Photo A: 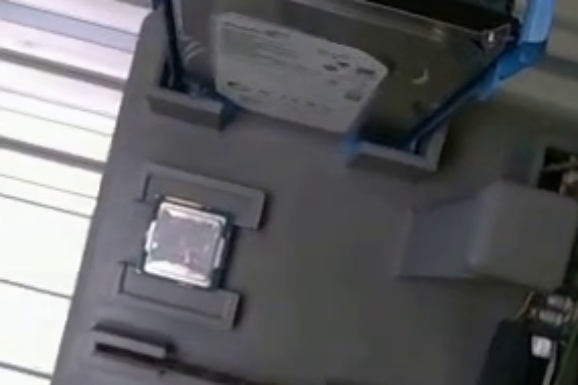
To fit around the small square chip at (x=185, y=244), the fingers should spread 1.4 inches.
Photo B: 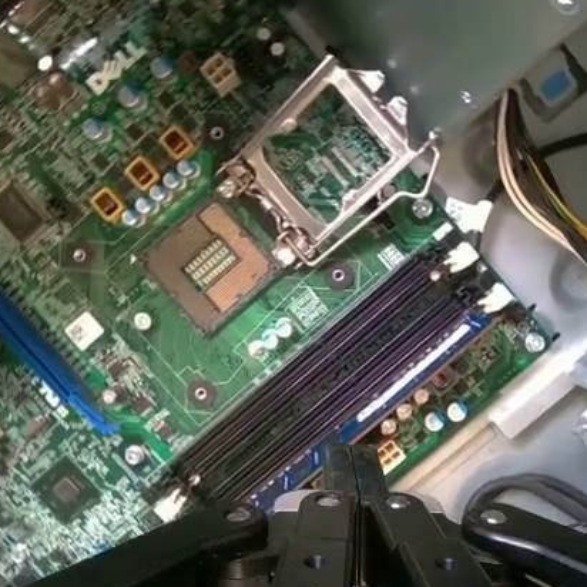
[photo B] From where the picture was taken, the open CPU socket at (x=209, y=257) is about 8.9 inches away.
